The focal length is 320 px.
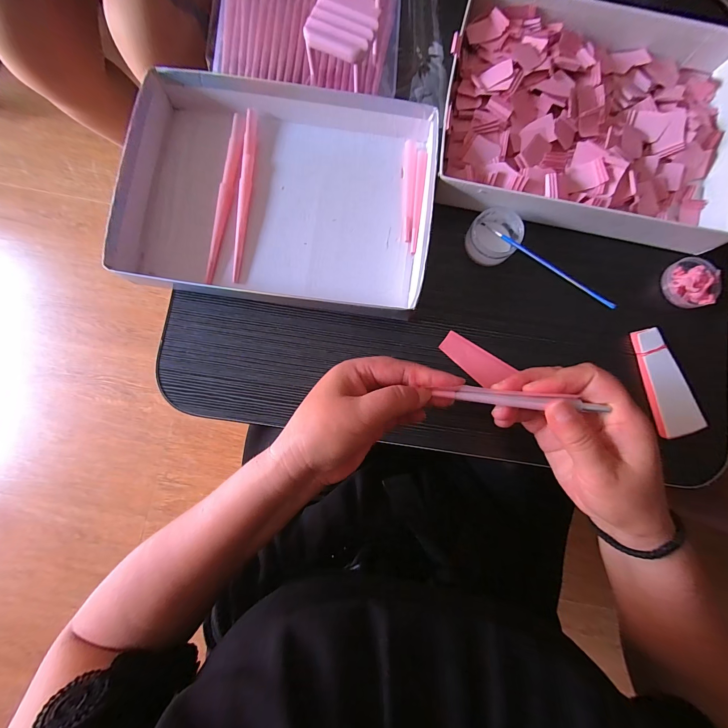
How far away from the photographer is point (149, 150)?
12.84 inches

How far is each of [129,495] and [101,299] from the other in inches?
20.69

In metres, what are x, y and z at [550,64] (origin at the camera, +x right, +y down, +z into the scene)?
(0.191, -0.306, 0.326)

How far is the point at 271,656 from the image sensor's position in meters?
0.17

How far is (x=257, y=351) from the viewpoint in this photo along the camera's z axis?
0.33 meters

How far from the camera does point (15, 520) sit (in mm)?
814

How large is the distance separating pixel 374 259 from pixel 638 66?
0.37m

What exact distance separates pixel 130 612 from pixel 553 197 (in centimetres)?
49.7

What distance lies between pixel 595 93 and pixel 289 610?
1.788ft

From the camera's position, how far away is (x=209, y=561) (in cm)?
23.0

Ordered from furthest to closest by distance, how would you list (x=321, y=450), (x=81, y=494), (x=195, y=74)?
(x=81, y=494) → (x=195, y=74) → (x=321, y=450)

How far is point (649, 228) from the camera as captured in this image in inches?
12.65

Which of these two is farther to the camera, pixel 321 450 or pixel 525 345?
pixel 525 345

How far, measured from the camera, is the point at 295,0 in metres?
0.36

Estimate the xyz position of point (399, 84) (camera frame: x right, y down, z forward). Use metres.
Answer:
(0.039, -0.310, 0.353)

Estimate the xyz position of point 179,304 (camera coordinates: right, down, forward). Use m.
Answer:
(-0.190, -0.062, 0.329)

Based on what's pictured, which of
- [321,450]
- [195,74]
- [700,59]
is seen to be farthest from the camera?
[700,59]

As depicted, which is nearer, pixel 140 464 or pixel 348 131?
pixel 348 131

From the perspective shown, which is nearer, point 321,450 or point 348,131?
point 321,450

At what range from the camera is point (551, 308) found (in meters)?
0.34

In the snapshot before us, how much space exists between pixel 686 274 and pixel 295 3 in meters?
0.52

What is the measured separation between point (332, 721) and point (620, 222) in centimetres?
44.0

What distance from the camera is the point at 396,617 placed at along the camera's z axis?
0.18 meters
